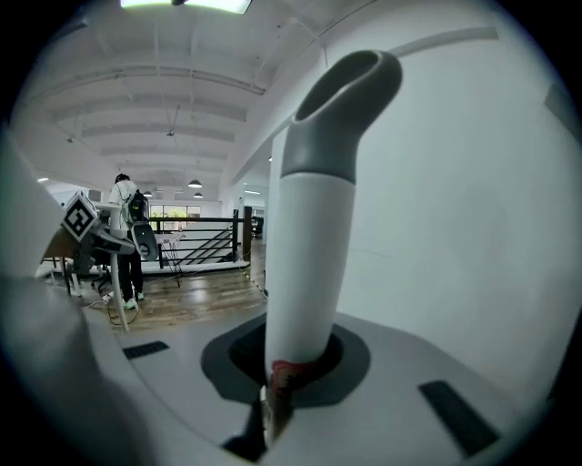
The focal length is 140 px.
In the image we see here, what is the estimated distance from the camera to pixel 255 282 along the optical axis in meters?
2.117

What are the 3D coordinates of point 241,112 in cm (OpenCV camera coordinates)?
(-122.9, -293.7, 258.2)

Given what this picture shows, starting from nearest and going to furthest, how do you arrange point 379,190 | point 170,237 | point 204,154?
point 379,190 → point 170,237 → point 204,154

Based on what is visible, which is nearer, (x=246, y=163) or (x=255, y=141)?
(x=255, y=141)

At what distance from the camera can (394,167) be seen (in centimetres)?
54.0

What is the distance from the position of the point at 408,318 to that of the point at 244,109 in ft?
14.143

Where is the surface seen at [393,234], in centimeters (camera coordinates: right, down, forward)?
(47.9, 0.5, 56.4)

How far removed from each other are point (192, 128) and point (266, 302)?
508.3 centimetres

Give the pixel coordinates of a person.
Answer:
(125, 268)

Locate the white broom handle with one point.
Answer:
[305,256]

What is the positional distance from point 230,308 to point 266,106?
2830 mm

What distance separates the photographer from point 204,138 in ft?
11.781

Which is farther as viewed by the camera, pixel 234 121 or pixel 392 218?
pixel 234 121

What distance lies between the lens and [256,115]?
2001mm

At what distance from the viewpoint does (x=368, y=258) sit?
2.182 ft

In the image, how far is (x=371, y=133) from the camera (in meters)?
0.610

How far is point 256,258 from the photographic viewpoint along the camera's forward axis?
345.8cm

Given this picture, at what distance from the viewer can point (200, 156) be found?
4.381 m

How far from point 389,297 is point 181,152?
6661 mm
